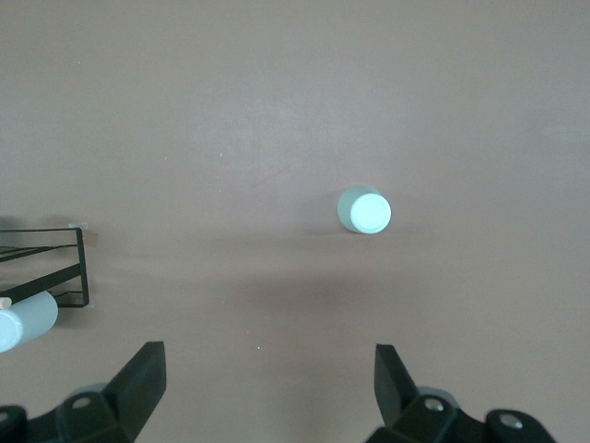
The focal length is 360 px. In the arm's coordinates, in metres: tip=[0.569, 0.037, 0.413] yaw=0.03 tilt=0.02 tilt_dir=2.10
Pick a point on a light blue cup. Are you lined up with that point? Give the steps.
Light blue cup: pixel (363, 209)
Going straight down, the gripper lands at: (290, 234)
Gap right in the image ≈ 0.102 m
Gap up in the image ≈ 0.044 m
Image right, in the arm's axes = (cos(yaw), sin(yaw)) = (cos(0.03), sin(0.03)) = (1.000, 0.030)
Image up, in the arm's axes = (-sin(yaw), cos(yaw)) = (-0.030, 1.000)
Move = gap right × image right + gap up × image up = 0.102 × (1.000, 0.030) + 0.044 × (-0.030, 1.000) = (0.101, 0.047) m
New position = tip + move = (0.569, 0.037) + (0.101, 0.047) = (0.670, 0.084) m
Distance to move = √(0.101² + 0.047²) = 0.111 m
Lined up (within 0.02 m)? 0.111 ≥ 0.02, so no
